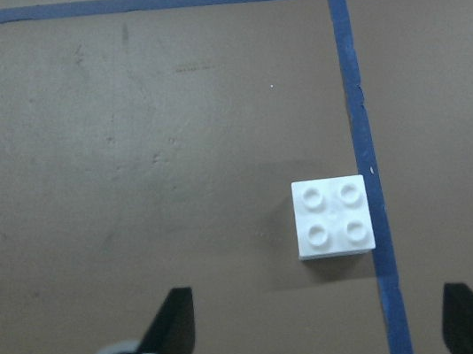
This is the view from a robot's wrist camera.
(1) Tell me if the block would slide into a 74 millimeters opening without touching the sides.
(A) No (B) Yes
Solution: (B)
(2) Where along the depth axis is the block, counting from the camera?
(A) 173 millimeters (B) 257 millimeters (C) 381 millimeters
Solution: (A)
